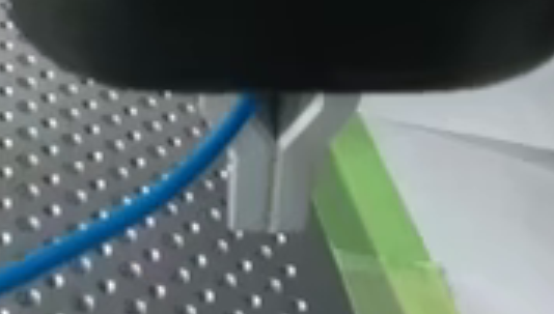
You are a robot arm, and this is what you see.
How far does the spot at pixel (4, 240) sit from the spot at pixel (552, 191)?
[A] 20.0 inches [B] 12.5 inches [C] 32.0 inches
B
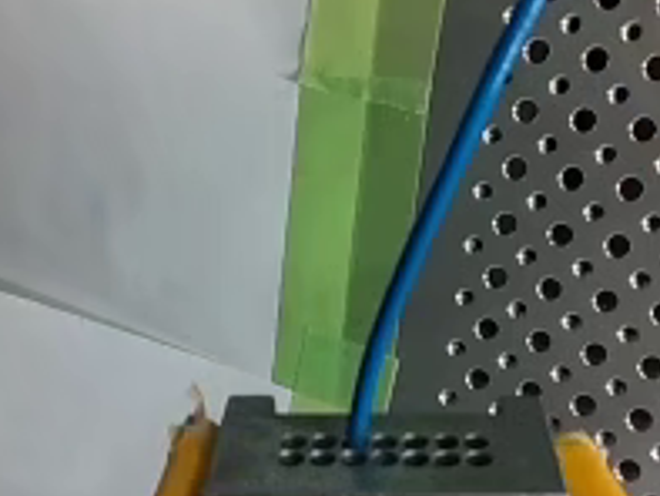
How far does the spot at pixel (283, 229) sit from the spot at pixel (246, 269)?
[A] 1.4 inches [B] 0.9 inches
B
